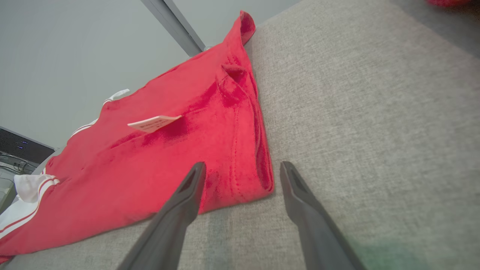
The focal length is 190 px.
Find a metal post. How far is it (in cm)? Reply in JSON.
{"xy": [173, 26], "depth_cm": 50.6}
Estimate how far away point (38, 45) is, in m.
0.523
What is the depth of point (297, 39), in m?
0.154
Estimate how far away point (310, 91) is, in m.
0.117
